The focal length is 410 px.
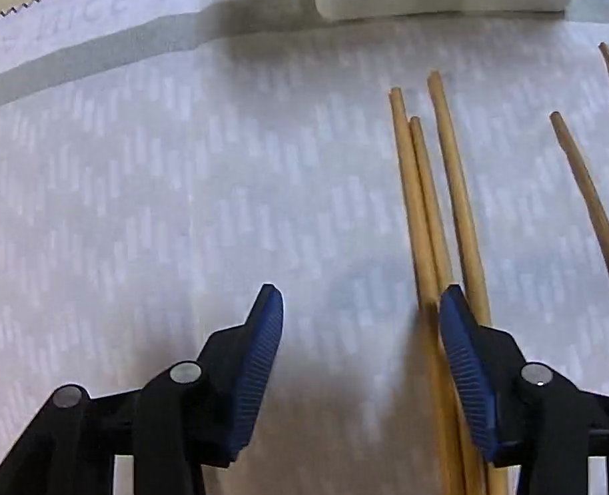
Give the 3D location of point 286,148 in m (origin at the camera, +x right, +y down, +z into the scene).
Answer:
(-0.007, -0.037, 0.153)

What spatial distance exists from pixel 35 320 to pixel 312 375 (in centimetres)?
12.2

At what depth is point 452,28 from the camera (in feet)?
0.510

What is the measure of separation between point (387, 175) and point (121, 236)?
0.351 ft

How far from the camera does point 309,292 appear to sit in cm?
14.5

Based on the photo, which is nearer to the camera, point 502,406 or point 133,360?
point 502,406

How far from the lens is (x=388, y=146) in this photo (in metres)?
0.150

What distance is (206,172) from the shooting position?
0.504ft

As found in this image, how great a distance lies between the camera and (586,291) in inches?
5.39

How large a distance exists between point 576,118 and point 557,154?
0.023 m

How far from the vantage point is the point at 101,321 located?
0.149 m

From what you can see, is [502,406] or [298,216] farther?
[298,216]

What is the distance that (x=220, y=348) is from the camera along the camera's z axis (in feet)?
0.306

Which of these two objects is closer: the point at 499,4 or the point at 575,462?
the point at 575,462

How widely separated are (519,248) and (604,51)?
12.0 cm

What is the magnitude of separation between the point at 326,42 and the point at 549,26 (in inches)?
4.43

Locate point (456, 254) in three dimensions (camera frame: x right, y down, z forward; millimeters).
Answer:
(55, 3, 143)

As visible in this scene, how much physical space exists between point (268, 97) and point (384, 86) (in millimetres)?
47

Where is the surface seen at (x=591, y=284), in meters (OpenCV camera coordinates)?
(0.115, 0.019, 0.137)

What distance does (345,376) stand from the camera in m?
0.141

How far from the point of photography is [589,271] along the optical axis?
138 mm
